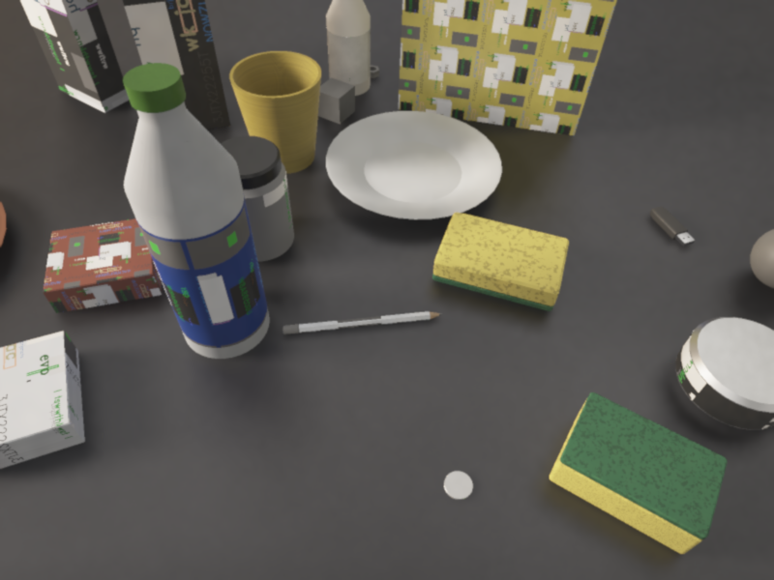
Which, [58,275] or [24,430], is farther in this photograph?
[58,275]

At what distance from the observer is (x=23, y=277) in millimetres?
511

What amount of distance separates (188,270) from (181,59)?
0.319m

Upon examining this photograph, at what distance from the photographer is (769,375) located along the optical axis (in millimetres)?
422

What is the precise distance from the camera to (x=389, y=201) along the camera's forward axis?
22.73 inches

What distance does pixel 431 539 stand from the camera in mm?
375

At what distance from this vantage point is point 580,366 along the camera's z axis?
46.5cm

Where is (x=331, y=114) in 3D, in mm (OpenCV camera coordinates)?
(-65, -204, 674)

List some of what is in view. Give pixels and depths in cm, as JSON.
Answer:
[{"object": "bottle", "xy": [193, 218], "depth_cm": 35.1}, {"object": "cup", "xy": [281, 112], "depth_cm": 54.8}]

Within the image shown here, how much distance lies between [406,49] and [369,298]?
1.004ft

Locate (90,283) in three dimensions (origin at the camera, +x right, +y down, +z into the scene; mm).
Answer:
(-242, -5, 472)

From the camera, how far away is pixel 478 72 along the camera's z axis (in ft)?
2.104

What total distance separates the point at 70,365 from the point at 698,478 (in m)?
0.442

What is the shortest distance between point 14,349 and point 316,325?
0.223 metres

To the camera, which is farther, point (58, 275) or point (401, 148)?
point (401, 148)

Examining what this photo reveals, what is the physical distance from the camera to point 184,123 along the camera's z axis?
331 mm

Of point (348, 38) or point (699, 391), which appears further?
point (348, 38)

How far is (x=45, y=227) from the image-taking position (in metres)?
0.553
